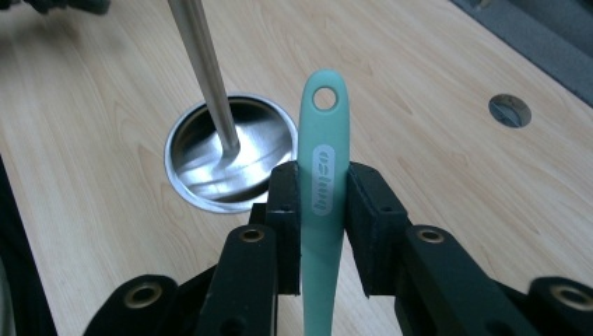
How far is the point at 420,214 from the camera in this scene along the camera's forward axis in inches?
12.05

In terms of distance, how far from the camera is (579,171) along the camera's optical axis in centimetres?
33.0

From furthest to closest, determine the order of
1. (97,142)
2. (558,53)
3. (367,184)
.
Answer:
(558,53) → (97,142) → (367,184)

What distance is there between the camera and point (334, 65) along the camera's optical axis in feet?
1.278

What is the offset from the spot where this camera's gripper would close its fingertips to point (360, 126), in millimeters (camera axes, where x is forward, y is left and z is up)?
(239, -65, 54)

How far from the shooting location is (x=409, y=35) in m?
0.416

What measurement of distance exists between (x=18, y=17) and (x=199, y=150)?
34.4 cm

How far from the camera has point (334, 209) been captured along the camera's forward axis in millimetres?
104

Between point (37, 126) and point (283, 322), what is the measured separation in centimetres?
34.2

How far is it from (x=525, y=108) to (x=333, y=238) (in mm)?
382

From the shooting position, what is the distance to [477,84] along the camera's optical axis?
381 mm

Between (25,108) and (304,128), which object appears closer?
(304,128)

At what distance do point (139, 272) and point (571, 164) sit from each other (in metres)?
0.462

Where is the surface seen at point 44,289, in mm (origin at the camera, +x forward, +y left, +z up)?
(267, 223, -107)

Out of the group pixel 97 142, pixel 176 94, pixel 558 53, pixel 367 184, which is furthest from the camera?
pixel 558 53

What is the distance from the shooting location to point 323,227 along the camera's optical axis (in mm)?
107

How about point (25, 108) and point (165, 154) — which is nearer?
point (165, 154)

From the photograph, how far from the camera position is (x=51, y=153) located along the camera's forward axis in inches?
12.82

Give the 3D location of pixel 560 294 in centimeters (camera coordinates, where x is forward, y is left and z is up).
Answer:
(5.7, -5.0, -2.4)

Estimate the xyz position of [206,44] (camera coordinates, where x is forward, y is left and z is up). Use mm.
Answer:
(196, 58, 80)

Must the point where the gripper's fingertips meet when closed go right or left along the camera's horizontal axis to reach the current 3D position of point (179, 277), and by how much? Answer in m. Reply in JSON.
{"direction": "left", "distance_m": 0.114}

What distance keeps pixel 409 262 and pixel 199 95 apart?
1.136 feet

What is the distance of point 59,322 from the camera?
10.06 inches

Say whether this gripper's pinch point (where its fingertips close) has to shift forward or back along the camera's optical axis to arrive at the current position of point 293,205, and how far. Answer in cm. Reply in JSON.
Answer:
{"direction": "back", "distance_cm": 3.6}

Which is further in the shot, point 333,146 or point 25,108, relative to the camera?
point 25,108

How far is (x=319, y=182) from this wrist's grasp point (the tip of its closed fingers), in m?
0.013

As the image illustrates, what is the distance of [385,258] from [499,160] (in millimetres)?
330
